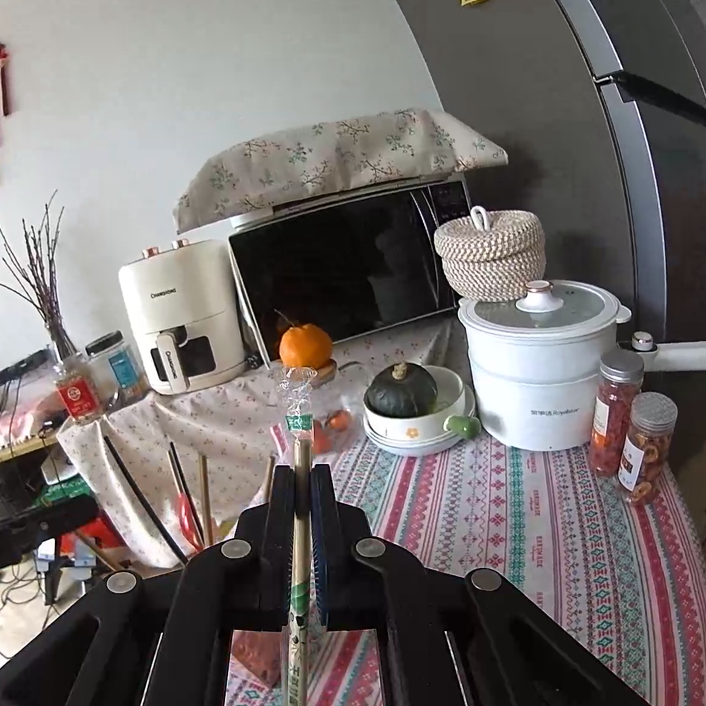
(1) If a reach ended at the dark squash at (403,390) instead of the red jar at (621,368), which way must the arm go to fix it, left or right?
Solution: right
(2) Suppose a radar at the camera lens pinged once. Would the echo off the red jar at (621,368) arrive before the echo off the dark squash at (403,390)?
Solution: yes
(3) Put a dot at the midpoint of the red jar at (621,368) and the dark squash at (403,390): is the dark squash at (403,390) to the dot's left or right?
Solution: left
(4) Which of the red jar at (621,368) or the dark squash at (403,390) could a straight wire from the camera reach only using the longer length?
Solution: the dark squash
